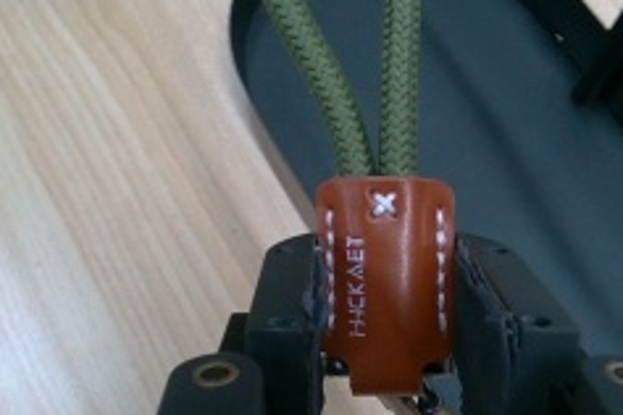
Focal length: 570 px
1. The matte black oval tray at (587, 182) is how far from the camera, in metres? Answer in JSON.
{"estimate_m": 0.269}
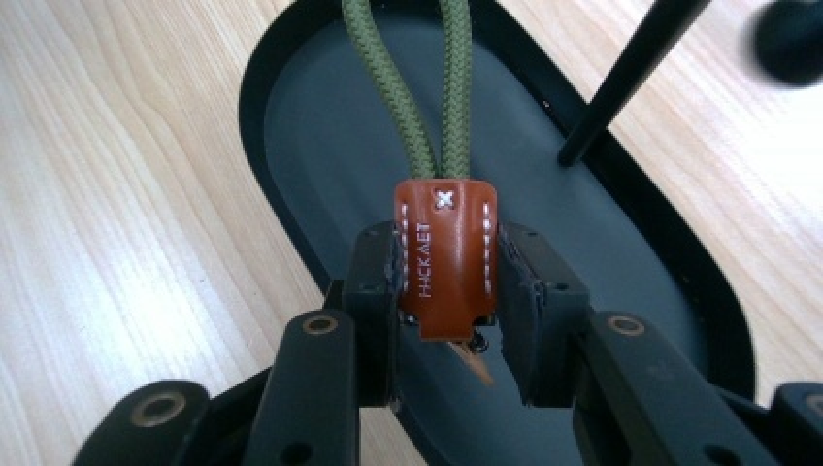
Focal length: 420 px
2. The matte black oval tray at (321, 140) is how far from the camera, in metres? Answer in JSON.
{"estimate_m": 0.240}
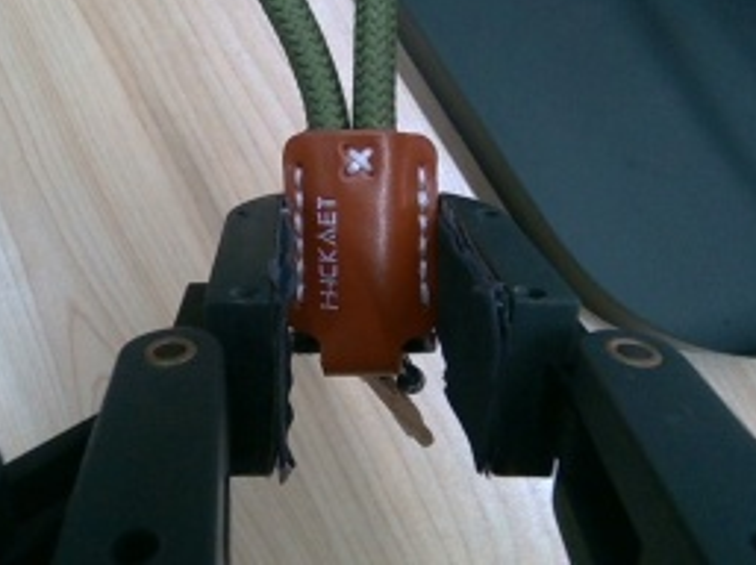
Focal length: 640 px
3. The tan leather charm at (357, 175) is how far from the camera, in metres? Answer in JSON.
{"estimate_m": 0.084}
